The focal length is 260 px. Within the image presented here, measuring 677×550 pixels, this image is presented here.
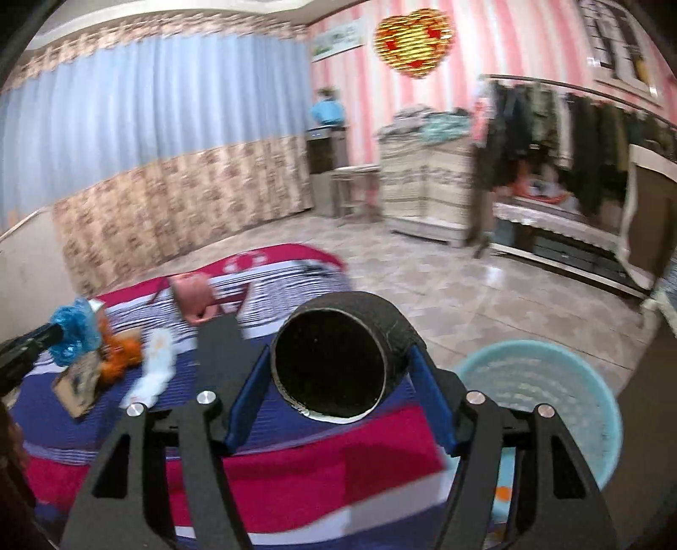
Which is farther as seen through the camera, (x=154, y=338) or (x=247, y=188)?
(x=247, y=188)

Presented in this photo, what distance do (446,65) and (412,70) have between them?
0.34m

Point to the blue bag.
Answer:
(74, 334)

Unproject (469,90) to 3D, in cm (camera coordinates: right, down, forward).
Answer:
(106.7, -154.4, 153.4)

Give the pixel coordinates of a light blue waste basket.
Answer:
(593,406)

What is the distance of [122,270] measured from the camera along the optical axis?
1.73m

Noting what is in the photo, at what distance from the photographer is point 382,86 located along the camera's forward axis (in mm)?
2023

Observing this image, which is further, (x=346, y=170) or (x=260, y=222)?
(x=260, y=222)

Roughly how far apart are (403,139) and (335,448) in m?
1.98

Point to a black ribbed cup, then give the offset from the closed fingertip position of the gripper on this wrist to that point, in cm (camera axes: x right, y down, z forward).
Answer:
(330, 360), offset (-0.5, 0.2, -1.1)

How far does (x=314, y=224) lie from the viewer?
2.59m

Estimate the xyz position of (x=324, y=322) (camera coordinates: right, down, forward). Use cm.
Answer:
(-0.7, 2.0, 11.9)

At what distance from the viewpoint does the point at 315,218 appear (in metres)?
2.80

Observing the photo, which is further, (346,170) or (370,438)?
(346,170)

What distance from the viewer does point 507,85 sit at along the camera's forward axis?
111.5 cm

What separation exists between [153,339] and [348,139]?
279.5 centimetres

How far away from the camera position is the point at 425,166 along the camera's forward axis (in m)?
1.70

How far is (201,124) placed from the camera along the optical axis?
187.7cm

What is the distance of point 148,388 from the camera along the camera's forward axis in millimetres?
247

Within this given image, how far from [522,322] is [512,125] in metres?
1.16

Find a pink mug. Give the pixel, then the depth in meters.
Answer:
(193, 296), 0.368 meters
